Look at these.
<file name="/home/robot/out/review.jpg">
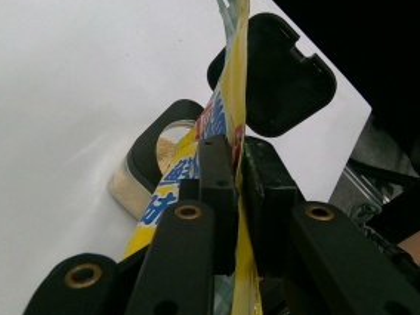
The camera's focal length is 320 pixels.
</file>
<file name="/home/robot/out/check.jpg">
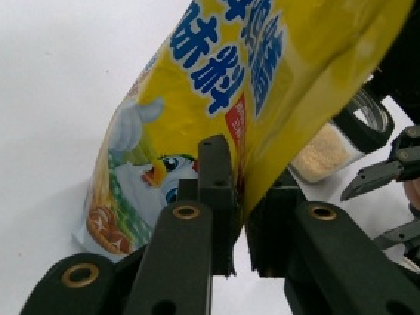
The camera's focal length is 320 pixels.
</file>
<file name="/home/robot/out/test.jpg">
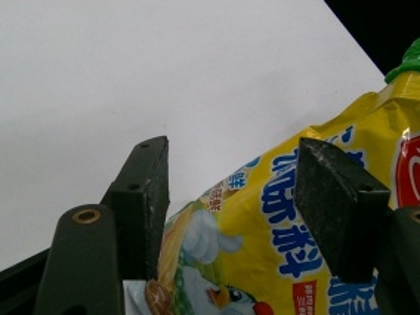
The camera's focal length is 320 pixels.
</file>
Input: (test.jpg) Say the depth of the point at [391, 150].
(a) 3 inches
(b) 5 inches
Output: b
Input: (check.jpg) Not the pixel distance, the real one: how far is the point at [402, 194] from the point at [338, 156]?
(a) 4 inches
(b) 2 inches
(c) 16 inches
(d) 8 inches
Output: d
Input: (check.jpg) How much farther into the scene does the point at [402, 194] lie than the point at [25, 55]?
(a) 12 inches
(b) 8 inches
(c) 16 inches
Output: b
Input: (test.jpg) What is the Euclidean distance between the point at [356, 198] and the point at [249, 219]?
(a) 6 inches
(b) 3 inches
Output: b
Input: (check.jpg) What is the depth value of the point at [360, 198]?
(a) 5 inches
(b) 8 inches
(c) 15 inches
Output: c
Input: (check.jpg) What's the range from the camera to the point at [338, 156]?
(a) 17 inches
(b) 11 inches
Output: b
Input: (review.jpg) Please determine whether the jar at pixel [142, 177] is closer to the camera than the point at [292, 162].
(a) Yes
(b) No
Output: a
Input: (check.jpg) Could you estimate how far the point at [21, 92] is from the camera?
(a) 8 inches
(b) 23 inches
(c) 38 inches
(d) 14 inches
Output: a
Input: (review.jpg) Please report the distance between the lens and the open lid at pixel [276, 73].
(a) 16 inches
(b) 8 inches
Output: b
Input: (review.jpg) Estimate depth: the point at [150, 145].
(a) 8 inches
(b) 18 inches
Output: a
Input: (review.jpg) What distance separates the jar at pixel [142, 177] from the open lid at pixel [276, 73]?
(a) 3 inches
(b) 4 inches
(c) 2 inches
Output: b
